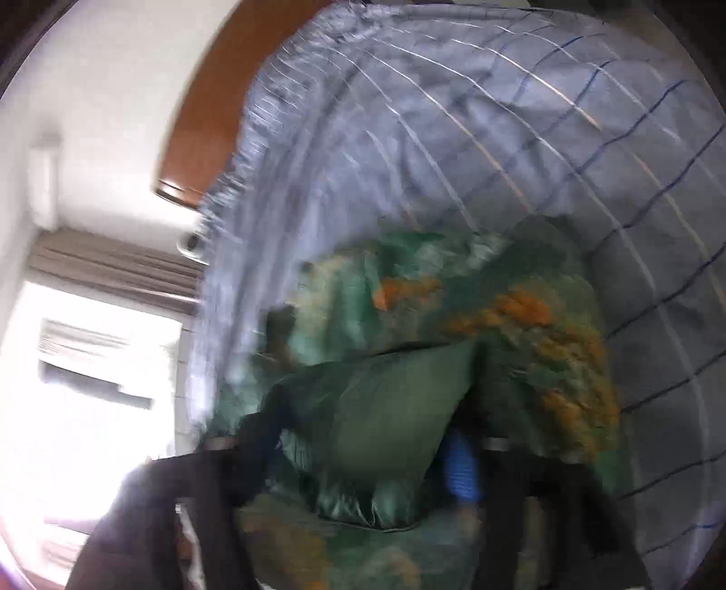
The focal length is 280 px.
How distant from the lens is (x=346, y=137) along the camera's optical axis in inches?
14.36

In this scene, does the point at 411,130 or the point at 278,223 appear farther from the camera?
the point at 278,223

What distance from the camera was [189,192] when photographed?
1403 mm

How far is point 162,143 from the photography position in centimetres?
113.9

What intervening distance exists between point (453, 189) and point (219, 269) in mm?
885

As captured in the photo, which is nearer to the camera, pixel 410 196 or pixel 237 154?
pixel 410 196

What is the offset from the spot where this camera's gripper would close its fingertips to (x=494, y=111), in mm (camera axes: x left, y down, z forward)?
(-109, -200, 31)

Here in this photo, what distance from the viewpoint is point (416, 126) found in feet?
0.766

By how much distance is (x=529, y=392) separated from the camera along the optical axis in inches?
3.68

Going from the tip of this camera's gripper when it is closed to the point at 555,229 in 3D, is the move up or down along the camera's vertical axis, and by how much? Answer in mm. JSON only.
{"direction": "up", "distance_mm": 82}

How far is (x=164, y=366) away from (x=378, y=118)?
8.578 feet

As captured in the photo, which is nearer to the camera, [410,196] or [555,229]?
[555,229]

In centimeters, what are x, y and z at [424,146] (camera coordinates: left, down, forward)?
(-6.4, -15.9, 22.3)

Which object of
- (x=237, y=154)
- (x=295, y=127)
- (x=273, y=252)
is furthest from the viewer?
(x=237, y=154)

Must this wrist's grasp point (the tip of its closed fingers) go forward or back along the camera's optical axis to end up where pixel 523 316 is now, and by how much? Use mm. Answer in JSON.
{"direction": "back", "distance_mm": 27}

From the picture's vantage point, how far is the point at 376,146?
28.9 centimetres

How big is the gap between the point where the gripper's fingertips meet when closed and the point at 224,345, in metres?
0.552

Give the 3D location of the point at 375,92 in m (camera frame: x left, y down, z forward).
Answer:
(-0.028, -0.354, 0.341)

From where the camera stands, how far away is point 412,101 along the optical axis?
0.240 meters

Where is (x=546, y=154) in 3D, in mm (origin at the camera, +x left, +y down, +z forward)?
(-122, -104, 128)

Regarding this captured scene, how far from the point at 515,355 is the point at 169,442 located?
213.0cm

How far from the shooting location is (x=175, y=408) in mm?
1614

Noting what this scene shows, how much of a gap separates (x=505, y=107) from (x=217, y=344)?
2.501ft

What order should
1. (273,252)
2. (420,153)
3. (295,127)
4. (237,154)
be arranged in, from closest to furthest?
(420,153) → (273,252) → (295,127) → (237,154)

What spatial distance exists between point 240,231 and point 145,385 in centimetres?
211.9

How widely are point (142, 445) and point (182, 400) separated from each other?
31.18 inches

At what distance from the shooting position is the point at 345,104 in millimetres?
415
